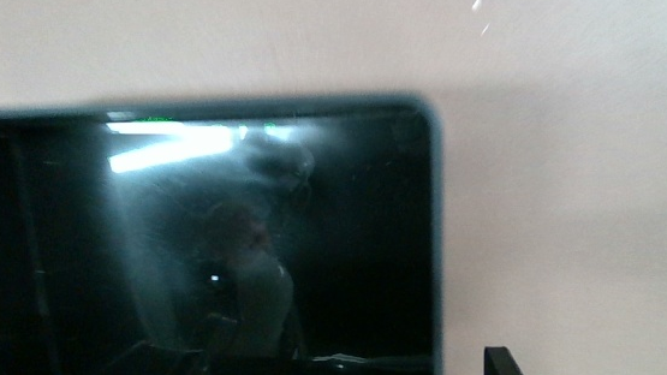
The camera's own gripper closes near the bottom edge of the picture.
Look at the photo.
Prompt: Determine the lateral and vertical displacement of the end effector required to align it with the box at pixel (293, 260) in the end effector's frame. Answer in a sentence.
Response: I'd say 40 mm left and 2 mm up.

